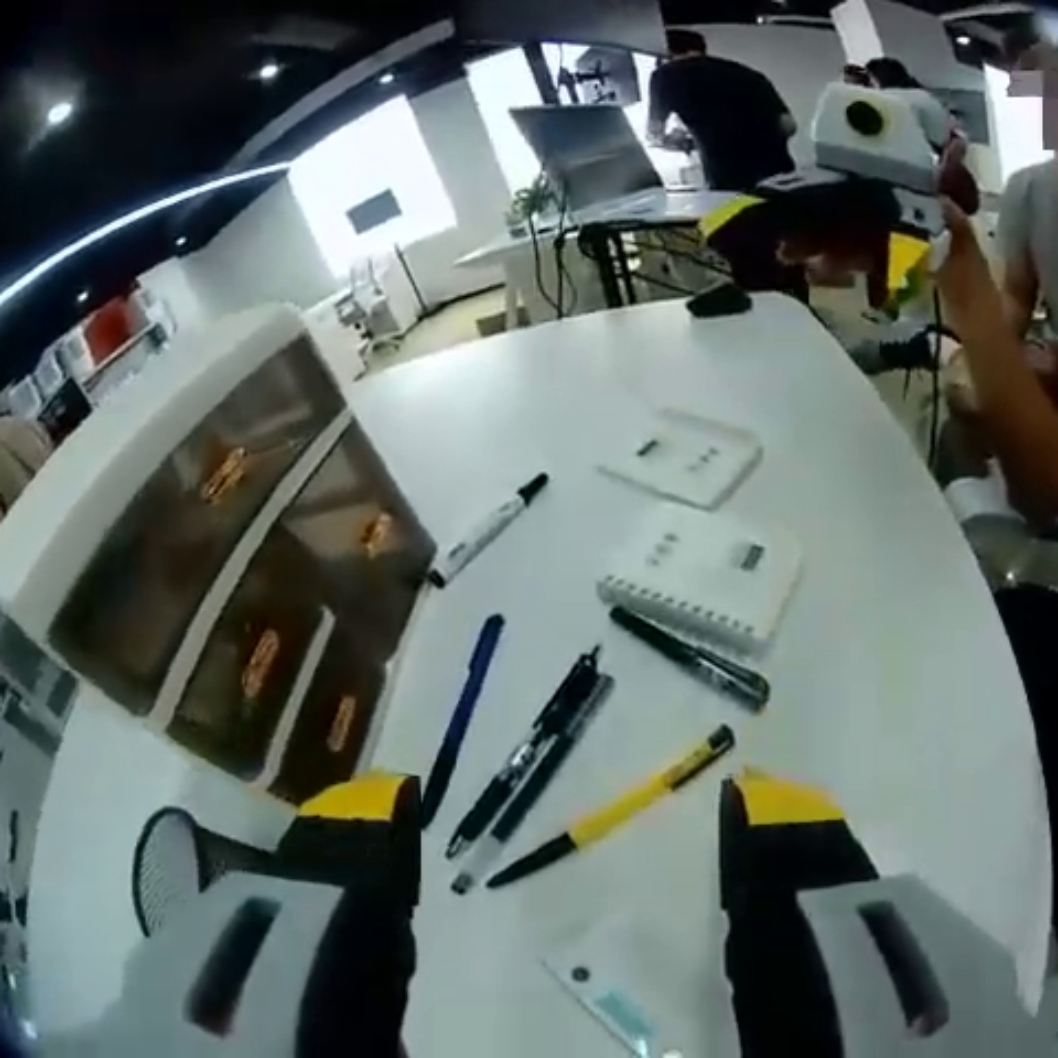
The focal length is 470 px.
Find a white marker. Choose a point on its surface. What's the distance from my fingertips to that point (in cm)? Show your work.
Where the fingertips would meet: at (561, 740), depth ≈ 12.4 cm
White marker: at (446, 567), depth ≈ 33.2 cm
Forward = object depth − fingertip depth = 33.2 − 12.4 = 20.8 cm
Right of the fingertips ≈ -8.8 cm
Down from the fingertips ≈ -4.6 cm
Distance = √(forward² + right² + down²) = √(20.8² + (-8.8)² + (-4.6)²) = 23.0 cm
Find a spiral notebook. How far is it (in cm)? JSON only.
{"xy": [710, 574], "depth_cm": 26.2}
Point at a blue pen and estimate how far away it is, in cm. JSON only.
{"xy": [437, 783], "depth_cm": 22.7}
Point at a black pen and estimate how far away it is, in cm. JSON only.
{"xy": [574, 688], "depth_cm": 24.3}
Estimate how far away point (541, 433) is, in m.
0.439
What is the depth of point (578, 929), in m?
0.163
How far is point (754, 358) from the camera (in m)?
0.438
